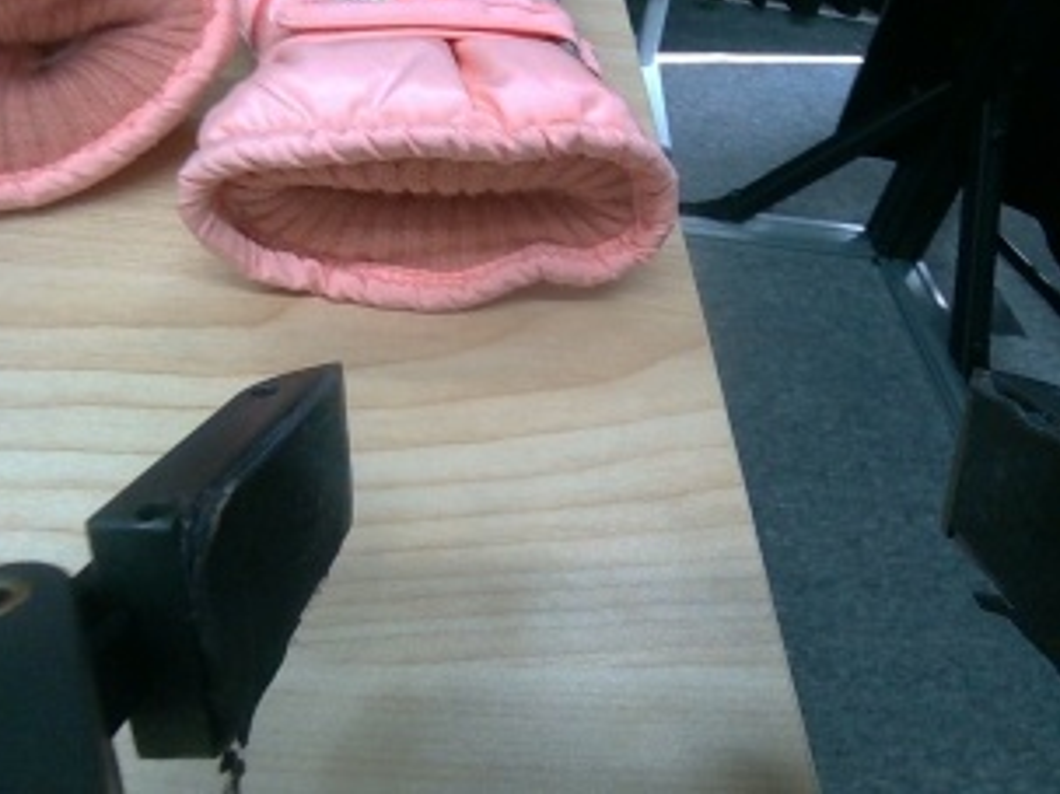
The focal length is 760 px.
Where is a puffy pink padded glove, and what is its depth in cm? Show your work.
Pixel: (428, 173)
Edges: (201, 132), (641, 132)
Apparent span = 641 - 201 = 440 px
Real span ≈ 8.5 cm
Depth = focal length · real span / apparent span = 760 · 8.5 / 440 = 14.7 cm
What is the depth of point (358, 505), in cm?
13.6
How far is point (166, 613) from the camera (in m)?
0.06
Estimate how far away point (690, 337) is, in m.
0.18
